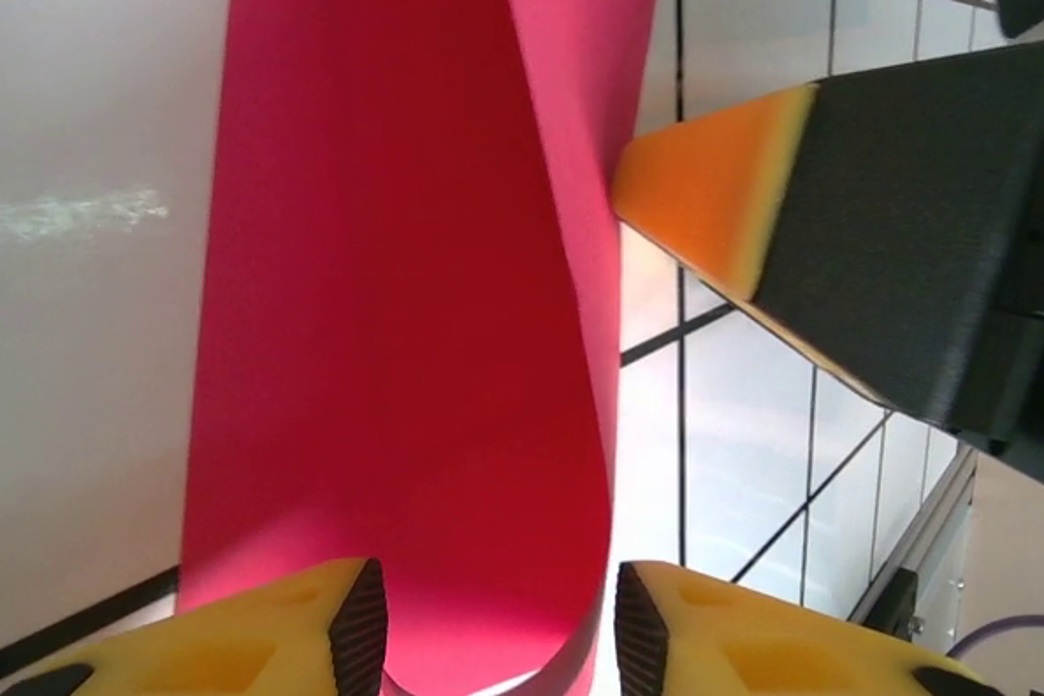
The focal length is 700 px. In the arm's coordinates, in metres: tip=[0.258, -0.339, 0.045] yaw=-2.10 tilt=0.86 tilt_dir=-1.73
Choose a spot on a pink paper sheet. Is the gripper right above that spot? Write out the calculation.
Pink paper sheet: at (410, 355)
Going straight down, the gripper lands at: (353, 518)
Error right in the picture ≈ 0.013 m
Error up in the picture ≈ 0.026 m
Picture right, in the arm's axes = (cos(yaw), sin(yaw)) = (cos(-2.10), sin(-2.10)) = (-0.505, -0.863)
Picture up, in the arm's axes = (-sin(yaw), cos(yaw)) = (0.863, -0.505)
Move = error right × picture right + error up × picture up = 0.013 × (-0.505, -0.863) + 0.026 × (0.863, -0.505) = (0.016, -0.024) m
Target = tip + move = (0.258, -0.339) + (0.016, -0.024) = (0.274, -0.363) m
Distance to move = √(0.016² + (-0.024)²) = 0.029 m
Lined up (within 0.02 m)? 0.029 ≥ 0.02, so no
